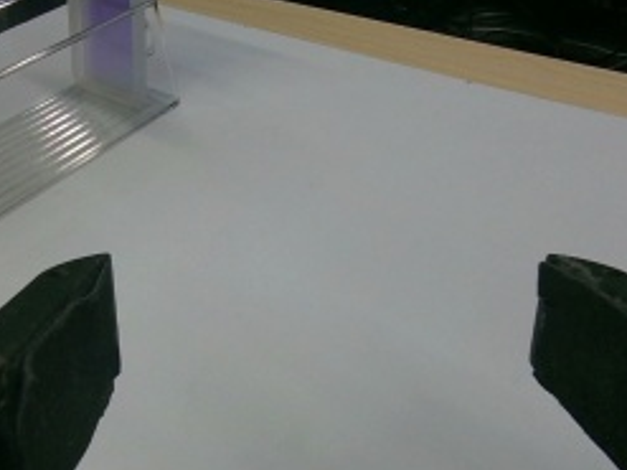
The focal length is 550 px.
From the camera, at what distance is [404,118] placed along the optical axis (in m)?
0.349

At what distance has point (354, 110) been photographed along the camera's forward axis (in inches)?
14.16

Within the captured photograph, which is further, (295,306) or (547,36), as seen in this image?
(547,36)

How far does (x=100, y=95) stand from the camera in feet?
1.276

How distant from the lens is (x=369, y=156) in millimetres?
323

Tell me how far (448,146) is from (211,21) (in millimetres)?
261

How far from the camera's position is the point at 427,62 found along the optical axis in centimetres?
43.1

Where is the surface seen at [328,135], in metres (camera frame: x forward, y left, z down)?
(0.341, -0.009, -0.060)

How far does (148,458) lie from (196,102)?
25.3cm

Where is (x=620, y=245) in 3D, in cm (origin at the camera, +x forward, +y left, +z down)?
(26.1, -14.0, 0.5)

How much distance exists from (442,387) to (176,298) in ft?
0.404

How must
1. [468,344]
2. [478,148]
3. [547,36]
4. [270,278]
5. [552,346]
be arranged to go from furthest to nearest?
[547,36]
[478,148]
[270,278]
[468,344]
[552,346]

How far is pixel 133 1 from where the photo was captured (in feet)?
1.096

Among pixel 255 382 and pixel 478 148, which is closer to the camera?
pixel 255 382

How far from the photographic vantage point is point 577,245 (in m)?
0.263

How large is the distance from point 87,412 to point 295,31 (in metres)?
0.455

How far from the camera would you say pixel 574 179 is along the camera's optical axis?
0.297 m

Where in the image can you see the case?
(107,11)
